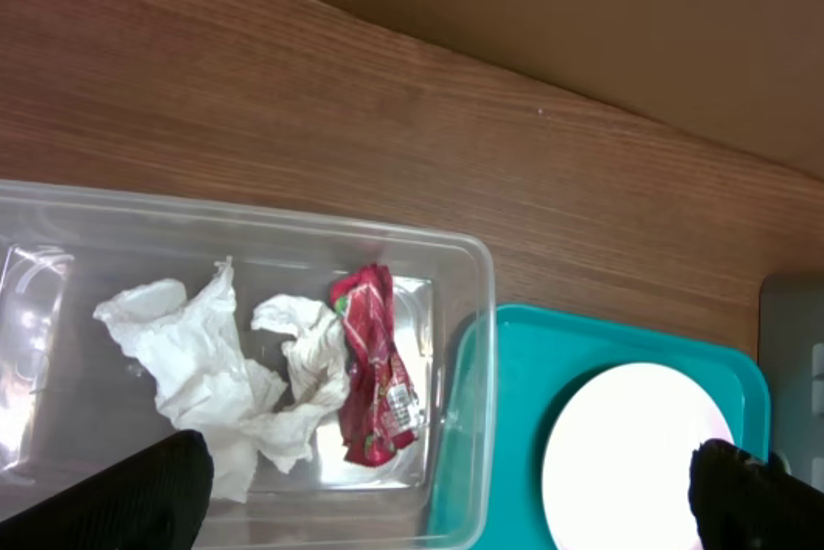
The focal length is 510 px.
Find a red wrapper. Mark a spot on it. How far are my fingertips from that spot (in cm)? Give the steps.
Where the fingertips would meet: pixel (449, 459), depth ≈ 9.5 cm
Red wrapper: pixel (377, 417), depth ≈ 34.2 cm
Forward = object depth - fingertip depth = 34.2 - 9.5 = 24.7 cm
Right of the fingertips ≈ -5.1 cm
Down from the fingertips ≈ 5.8 cm
Straight-line distance = √(forward² + right² + down²) = √(24.7² + (-5.1)² + 5.8²) = 25.9 cm
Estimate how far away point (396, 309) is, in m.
0.39
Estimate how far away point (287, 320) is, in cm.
34.8
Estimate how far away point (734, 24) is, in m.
0.36
